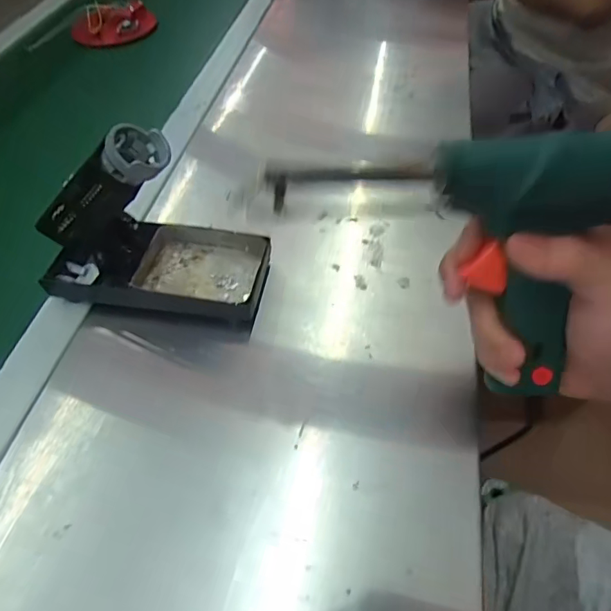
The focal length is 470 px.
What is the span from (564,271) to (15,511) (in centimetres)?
33.3

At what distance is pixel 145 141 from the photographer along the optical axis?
0.307m

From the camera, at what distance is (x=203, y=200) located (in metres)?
0.452

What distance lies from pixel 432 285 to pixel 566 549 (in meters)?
0.221

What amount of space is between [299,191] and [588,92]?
2.802ft

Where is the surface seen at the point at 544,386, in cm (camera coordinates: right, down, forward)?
(13.6, 4.6, 27.0)

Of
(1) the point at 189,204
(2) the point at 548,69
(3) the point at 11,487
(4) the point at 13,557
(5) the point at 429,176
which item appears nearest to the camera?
(5) the point at 429,176

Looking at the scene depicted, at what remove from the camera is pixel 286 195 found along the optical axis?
242mm

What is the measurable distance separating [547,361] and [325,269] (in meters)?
0.185

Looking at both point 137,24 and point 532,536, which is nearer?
point 532,536

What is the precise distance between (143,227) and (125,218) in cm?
2.0

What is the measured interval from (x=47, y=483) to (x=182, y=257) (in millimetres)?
189

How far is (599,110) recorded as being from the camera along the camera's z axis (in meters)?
0.879

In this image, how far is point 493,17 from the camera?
1.014 meters

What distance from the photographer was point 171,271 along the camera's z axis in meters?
0.382

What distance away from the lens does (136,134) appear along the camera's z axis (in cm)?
30.3

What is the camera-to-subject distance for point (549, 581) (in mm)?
346

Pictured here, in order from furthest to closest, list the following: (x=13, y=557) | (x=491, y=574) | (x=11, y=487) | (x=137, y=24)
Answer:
(x=137, y=24) > (x=491, y=574) > (x=11, y=487) > (x=13, y=557)

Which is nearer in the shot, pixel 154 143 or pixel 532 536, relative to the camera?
pixel 154 143

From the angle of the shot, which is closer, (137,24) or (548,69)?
(137,24)

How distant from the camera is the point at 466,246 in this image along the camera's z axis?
9.85 inches

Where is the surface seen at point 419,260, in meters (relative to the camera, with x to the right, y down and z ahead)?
(0.095, -0.038, 0.396)

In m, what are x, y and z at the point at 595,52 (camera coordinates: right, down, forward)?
(0.502, -0.438, 0.819)
